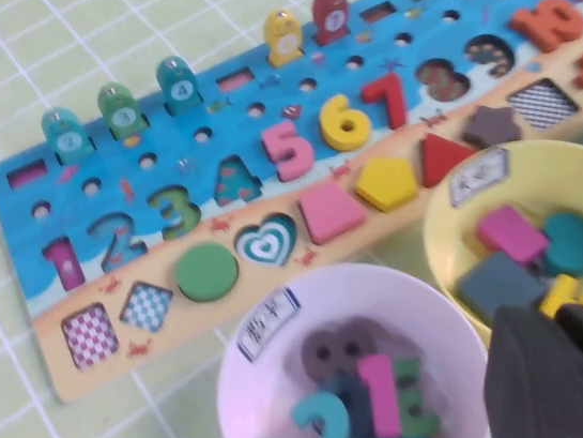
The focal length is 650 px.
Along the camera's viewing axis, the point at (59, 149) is 422 mm out.
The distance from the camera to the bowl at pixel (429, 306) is 314 mm.
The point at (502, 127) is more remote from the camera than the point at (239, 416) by 106 mm.
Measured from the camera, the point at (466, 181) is 353 mm away.
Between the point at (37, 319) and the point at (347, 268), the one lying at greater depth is the point at (37, 319).
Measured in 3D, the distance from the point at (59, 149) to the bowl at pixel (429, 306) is 256 mm.
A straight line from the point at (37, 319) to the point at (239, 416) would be 140 mm long.
